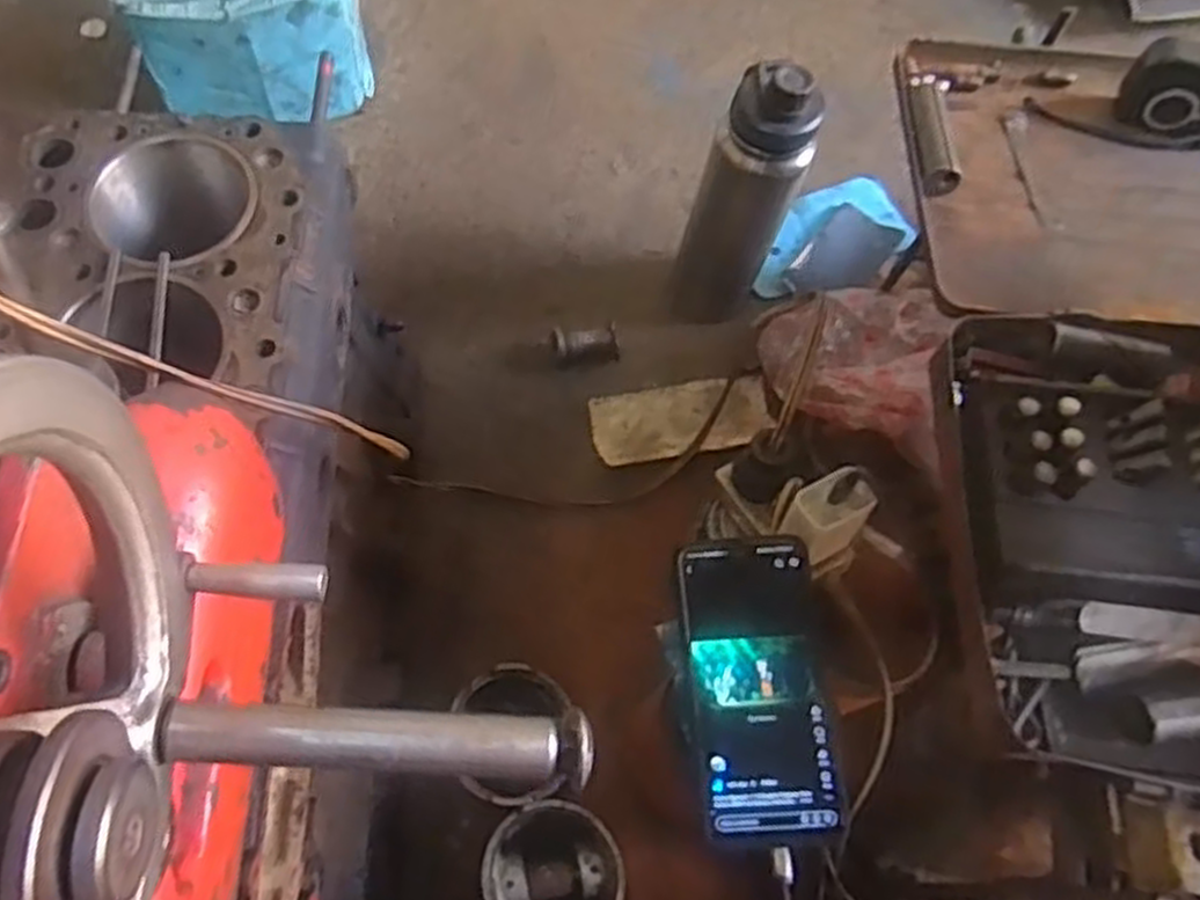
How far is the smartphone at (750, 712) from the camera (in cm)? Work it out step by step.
Opposite edges: (730, 541), (778, 848)
Physical span across the line of sight ≈ 17.8 cm
Apparent span = √((778 - 730)² + (848 - 541)²) = 311 px
Focal length ≈ 900 px
Distance = focal length × physical span / apparent span = 900 × 17.8 / 311 = 51.5 cm
